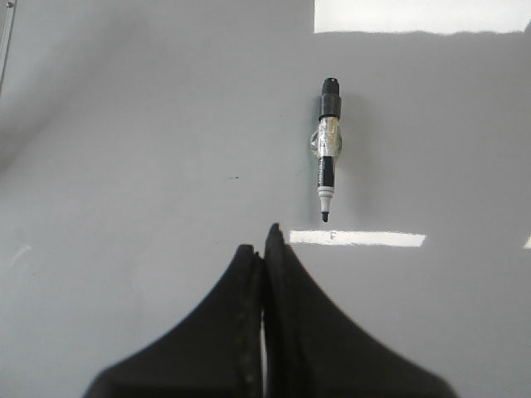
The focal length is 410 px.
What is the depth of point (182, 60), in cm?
40.8
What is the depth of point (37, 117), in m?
0.393
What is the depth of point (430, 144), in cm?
39.1
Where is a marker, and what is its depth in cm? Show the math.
Position in the image: (325, 141)
Edge pixels: (326, 80), (326, 221)
Size in the image = 221 - 80 = 141 px
Actual size ≈ 13.6 cm
Distance from the camera = focal length · actual size / size in the image = 410 · 13.6 / 141 = 39.5 cm
